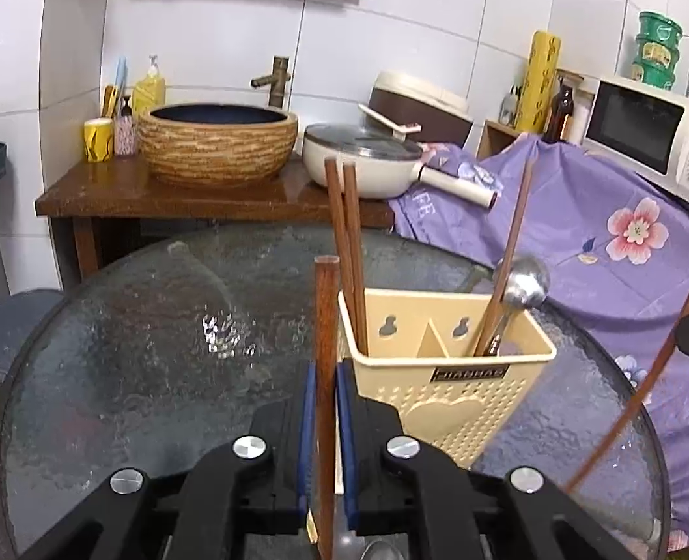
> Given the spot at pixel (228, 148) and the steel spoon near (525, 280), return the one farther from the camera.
The spot at pixel (228, 148).
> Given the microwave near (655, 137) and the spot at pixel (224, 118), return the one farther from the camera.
The spot at pixel (224, 118).
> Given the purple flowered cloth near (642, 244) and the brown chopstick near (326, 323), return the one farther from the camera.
The purple flowered cloth.
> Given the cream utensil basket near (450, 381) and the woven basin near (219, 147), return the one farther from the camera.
The woven basin.
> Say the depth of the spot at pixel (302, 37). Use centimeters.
102.1 centimeters.
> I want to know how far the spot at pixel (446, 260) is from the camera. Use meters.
0.706 meters.
